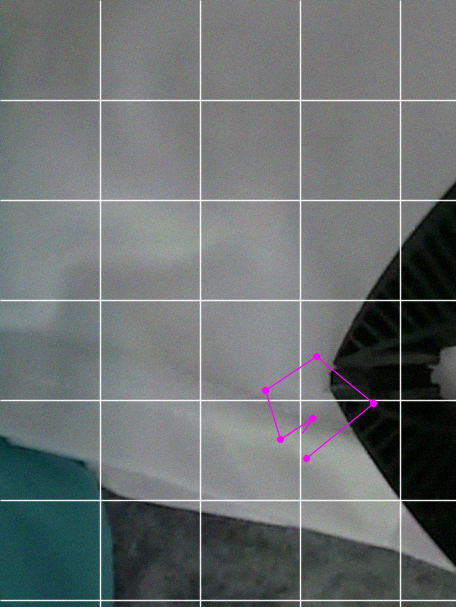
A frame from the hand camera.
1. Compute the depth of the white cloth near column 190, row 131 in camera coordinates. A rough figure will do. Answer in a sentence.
The white cloth near column 190, row 131 lies at roughly 127 mm from the camera.
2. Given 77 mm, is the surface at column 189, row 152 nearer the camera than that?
no
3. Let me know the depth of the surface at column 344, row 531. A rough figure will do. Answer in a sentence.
The depth of the surface at column 344, row 531 is 126 mm.
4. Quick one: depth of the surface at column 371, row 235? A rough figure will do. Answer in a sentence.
Along the camera's viewing axis, the surface at column 371, row 235 is 126 mm out.
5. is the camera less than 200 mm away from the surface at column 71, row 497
yes
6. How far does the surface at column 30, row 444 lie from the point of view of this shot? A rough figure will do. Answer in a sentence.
The image puts the surface at column 30, row 444 at a depth of 118 mm.
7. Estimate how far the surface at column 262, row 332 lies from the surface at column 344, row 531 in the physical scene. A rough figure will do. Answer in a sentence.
Going straight from the surface at column 344, row 531 to the surface at column 262, row 332 covers 41 mm.
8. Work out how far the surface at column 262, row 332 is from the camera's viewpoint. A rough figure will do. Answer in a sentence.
From the look of it, the surface at column 262, row 332 is 125 mm from the camera.
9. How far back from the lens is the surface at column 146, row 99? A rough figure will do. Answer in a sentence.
The distance between the lens and the surface at column 146, row 99 is 127 mm.
